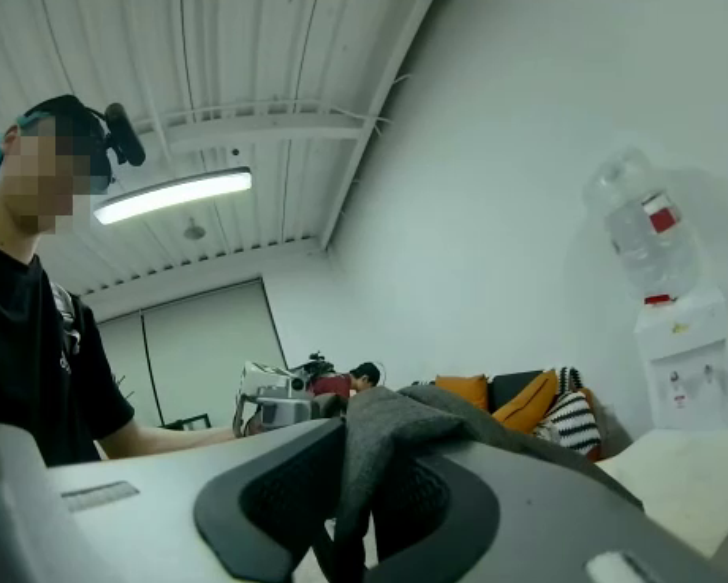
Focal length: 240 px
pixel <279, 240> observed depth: 3.07 metres
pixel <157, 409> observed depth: 2.10 metres
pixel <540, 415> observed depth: 0.76 metres
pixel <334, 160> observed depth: 2.15 metres
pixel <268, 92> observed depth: 1.29 metres
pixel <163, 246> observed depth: 2.13 metres
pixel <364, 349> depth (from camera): 3.04 metres
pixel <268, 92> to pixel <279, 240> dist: 1.96 metres
